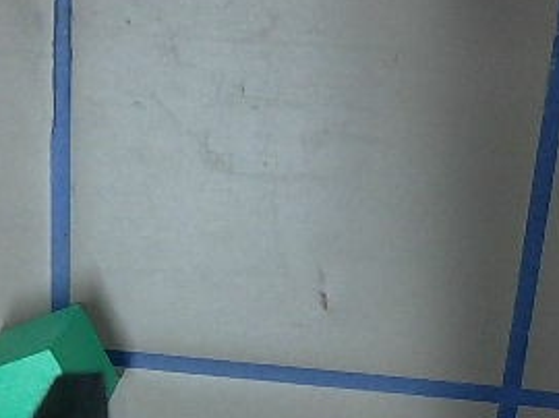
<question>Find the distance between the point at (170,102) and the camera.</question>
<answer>474 mm</answer>
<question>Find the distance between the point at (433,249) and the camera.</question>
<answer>487 mm</answer>
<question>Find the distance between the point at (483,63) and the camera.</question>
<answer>454 mm</answer>
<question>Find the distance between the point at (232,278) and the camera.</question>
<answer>502 mm</answer>
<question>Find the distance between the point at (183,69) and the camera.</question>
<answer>468 mm</answer>
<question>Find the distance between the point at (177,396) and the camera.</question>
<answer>529 mm</answer>
